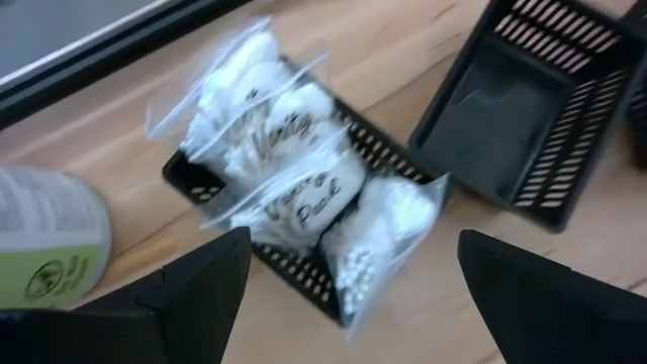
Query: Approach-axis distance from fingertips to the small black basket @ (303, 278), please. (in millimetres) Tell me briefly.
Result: About 81 millimetres along the axis.
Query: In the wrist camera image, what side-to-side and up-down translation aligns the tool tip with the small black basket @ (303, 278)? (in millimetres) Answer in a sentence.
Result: Go 26 millimetres left and 73 millimetres down.
